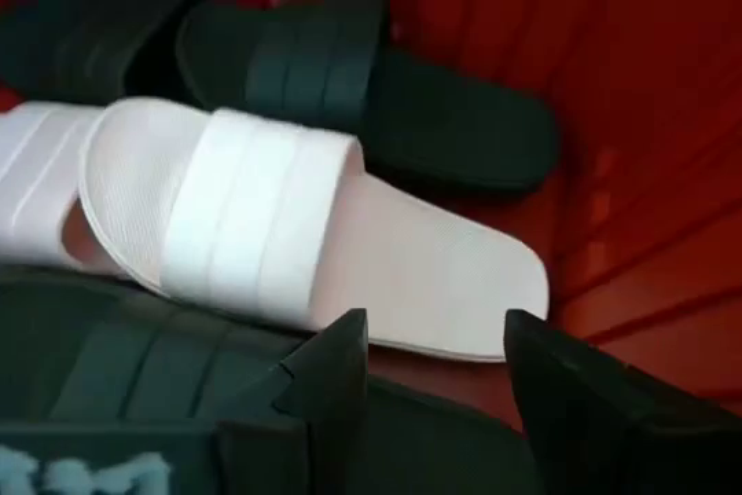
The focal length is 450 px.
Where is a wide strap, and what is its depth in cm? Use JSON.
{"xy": [250, 212], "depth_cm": 19.0}
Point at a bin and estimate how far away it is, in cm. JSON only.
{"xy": [672, 224], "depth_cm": 20.6}
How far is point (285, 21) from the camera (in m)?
0.232
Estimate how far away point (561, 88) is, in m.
0.272
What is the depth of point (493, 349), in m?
0.223
